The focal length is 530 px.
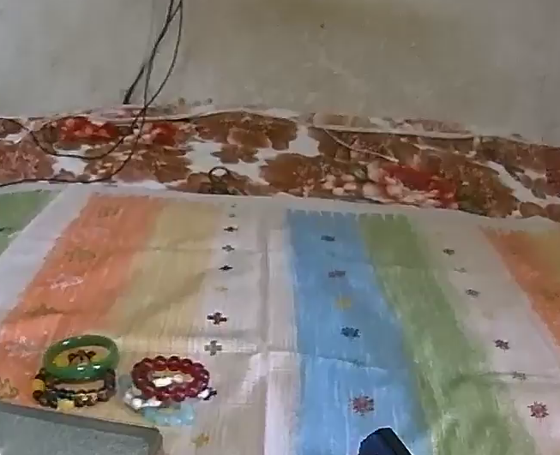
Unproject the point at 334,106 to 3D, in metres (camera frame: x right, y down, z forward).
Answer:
(0.125, -0.265, 1.144)

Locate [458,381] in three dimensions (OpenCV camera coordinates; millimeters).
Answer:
(182, 143, 486)

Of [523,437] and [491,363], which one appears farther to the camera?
[491,363]

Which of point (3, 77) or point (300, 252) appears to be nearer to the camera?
point (300, 252)

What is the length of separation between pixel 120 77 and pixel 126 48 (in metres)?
0.070

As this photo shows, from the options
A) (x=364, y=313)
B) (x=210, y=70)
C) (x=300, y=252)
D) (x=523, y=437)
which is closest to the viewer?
(x=523, y=437)

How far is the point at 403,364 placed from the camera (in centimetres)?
50.5

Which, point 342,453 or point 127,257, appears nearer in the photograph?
point 342,453

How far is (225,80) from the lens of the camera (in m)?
1.130

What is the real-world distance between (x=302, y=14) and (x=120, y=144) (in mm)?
477

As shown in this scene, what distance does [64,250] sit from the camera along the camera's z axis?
25.69 inches

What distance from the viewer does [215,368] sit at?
0.472 meters

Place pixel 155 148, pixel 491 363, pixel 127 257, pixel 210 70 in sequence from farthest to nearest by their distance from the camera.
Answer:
pixel 210 70, pixel 155 148, pixel 127 257, pixel 491 363

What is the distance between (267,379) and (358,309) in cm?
16.9

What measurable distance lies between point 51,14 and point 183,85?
0.355m

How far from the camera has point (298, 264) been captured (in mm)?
677

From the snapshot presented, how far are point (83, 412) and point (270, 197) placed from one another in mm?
557

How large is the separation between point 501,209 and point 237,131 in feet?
1.785

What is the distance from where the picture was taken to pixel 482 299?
0.649m

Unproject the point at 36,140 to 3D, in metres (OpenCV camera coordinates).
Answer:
(-0.509, -0.198, 1.034)

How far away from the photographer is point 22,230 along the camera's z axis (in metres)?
0.698

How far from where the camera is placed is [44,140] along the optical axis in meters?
1.049

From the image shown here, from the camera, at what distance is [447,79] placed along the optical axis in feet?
3.638
